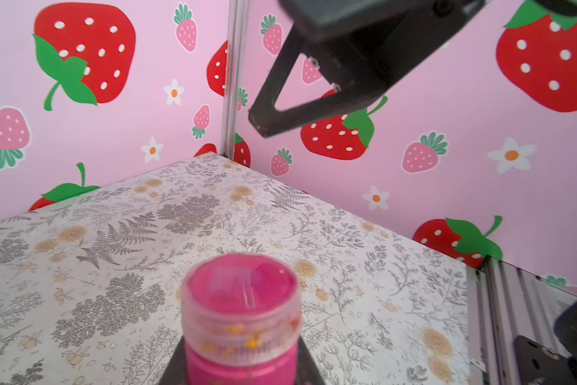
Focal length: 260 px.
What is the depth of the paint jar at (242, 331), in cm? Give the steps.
True span ≈ 3.0 cm
Edges: (183, 331), (299, 331)
Span in the image = 299 - 183 = 116 px
Depth = focal length * true span / span in the image = 260 * 3.0 / 116 = 6.7 cm
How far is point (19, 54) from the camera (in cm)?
43.2
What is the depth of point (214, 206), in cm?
60.7
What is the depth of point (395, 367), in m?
0.339
